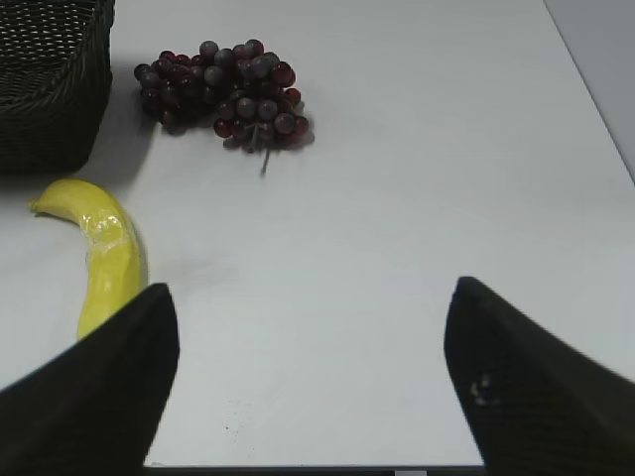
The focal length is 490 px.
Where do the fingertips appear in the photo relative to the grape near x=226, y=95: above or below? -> Below.
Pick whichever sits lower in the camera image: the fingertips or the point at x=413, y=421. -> The point at x=413, y=421.
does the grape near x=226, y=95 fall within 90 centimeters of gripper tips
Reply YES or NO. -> YES.
